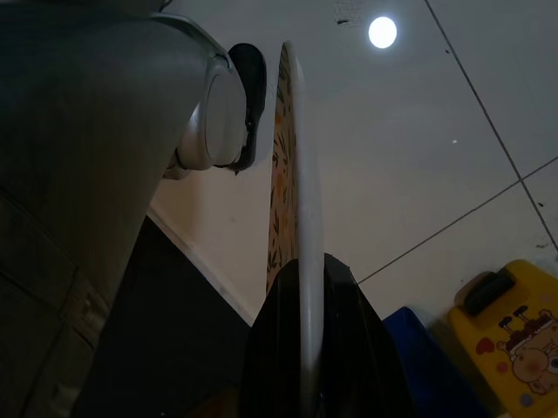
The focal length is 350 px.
Q1. how far away is the surface at (305, 150) from the surface at (218, 91)
A1. The surface at (218, 91) and the surface at (305, 150) are 184 mm apart.

Q2. I need the depth offset of the surface at (506, 209) relative to the surface at (527, 402), please.
A2. From the viewpoint, the surface at (506, 209) is farther than the surface at (527, 402) by approximately 131 mm.

Q3. What distance is the surface at (358, 103) from the camera at?
A3. From the viewpoint of this photo, the surface at (358, 103) is 582 mm away.

Q4. How far does the surface at (215, 293) lie from the point of view of this shot?
A4. Measured from the camera, the surface at (215, 293) is 716 mm away.

Q5. Tell me the distance from the camera to the surface at (218, 91).
A5. The estimated depth of the surface at (218, 91) from the camera is 256 mm.

Q6. What's the camera's distance to the surface at (305, 150)?
A6. The distance between the lens and the surface at (305, 150) is 93 mm.

Q7. I want to know how far the surface at (520, 208) is from the camera.
A7. The distance from the camera to the surface at (520, 208) is 629 mm.

Q8. Distance of the surface at (506, 209) relative to the surface at (215, 293)?
A8. The Euclidean distance from the surface at (215, 293) to the surface at (506, 209) measures 567 mm.

